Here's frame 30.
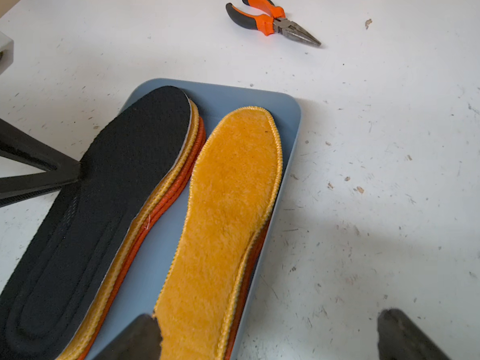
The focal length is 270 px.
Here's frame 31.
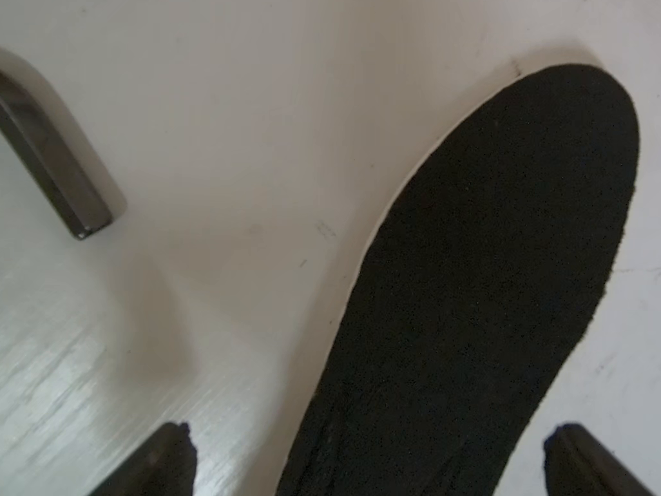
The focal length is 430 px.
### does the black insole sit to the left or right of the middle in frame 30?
left

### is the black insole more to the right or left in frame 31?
right

